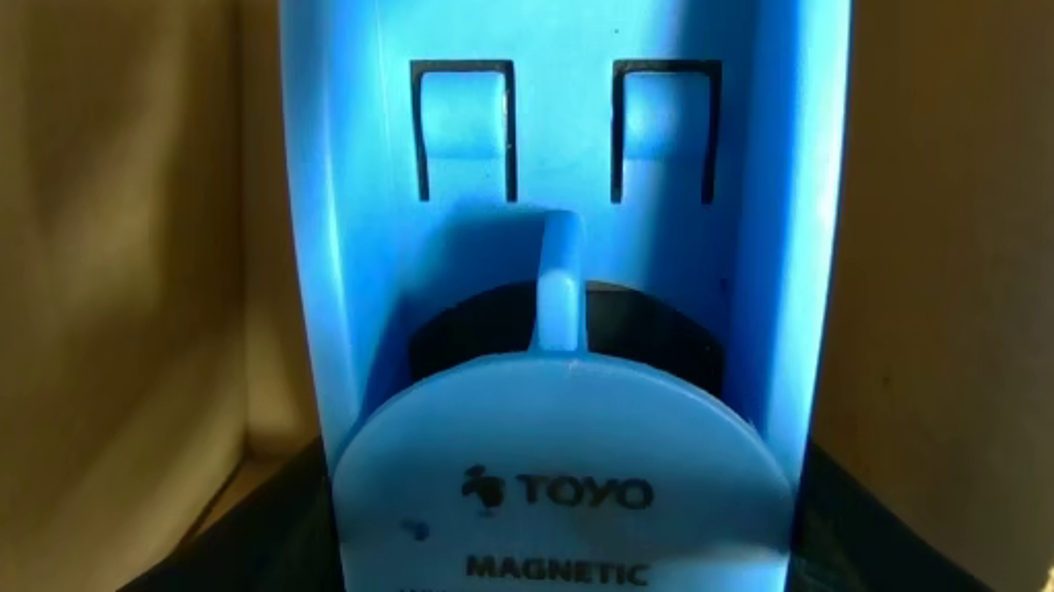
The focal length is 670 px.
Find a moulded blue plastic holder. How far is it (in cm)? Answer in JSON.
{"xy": [566, 34], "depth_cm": 7.2}
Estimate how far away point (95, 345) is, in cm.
12.3
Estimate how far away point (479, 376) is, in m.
0.066
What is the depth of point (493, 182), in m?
0.078
